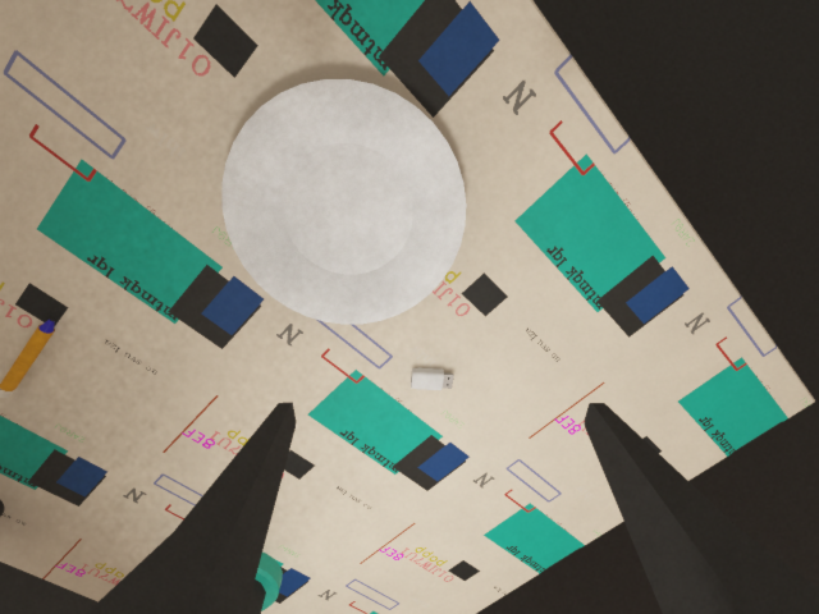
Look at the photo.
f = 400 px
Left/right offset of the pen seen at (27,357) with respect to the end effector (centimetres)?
Around 30.6 cm to the left.
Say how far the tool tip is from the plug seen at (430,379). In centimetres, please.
The plug seen at (430,379) is 21.9 cm away.
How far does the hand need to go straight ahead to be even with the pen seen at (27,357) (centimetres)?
Something like 16.4 cm.
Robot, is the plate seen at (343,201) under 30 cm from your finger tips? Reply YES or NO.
YES
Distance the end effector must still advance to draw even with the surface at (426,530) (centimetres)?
Around 16.6 cm to go.
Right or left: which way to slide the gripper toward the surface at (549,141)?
Looks like right.
